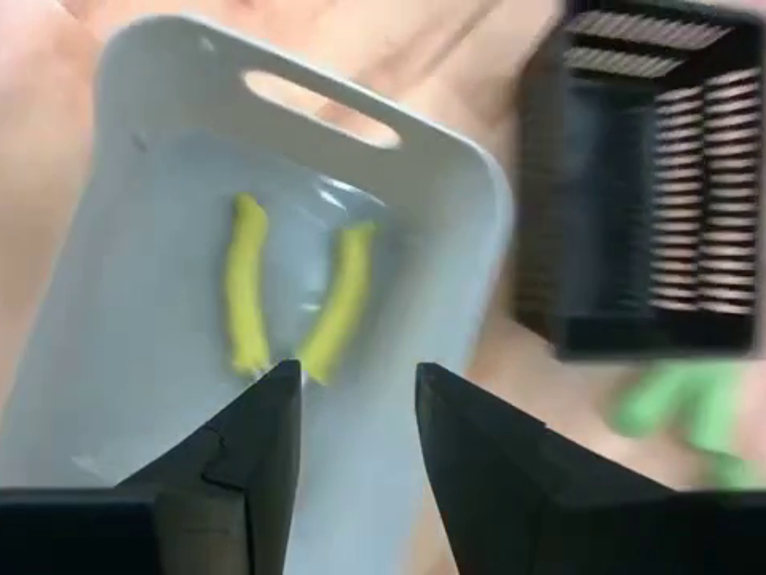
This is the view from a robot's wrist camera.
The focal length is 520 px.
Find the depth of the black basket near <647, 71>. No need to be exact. Seen from the camera, the black basket near <647, 71> lies at a depth of 0.26 meters.
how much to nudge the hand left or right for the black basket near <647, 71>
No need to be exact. The horizontal offset in the image from the tool tip to the black basket near <647, 71> is 0.16 meters right.
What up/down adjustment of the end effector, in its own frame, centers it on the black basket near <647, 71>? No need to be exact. The vertical component of the black basket near <647, 71>'s offset from the gripper axis, in the wrist image, is 0.07 meters up.
